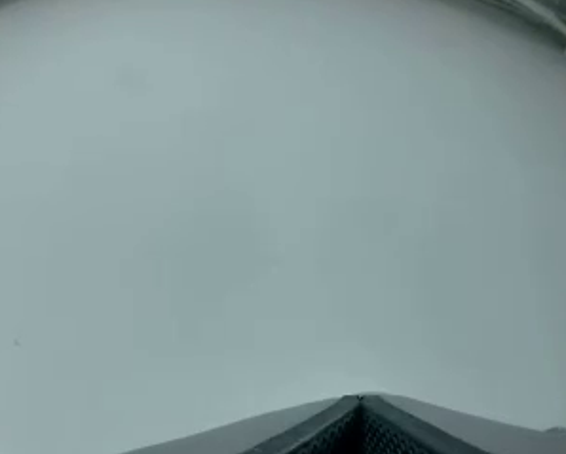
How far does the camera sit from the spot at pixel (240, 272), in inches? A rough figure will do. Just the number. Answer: 22
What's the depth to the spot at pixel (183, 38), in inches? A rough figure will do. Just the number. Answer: 33
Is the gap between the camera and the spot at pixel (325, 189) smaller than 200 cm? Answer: yes
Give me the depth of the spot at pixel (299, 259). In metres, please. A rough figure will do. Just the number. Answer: 0.56
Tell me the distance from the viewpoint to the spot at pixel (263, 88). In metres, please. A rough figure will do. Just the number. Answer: 0.74
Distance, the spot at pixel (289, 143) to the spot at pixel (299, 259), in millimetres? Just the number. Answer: 281
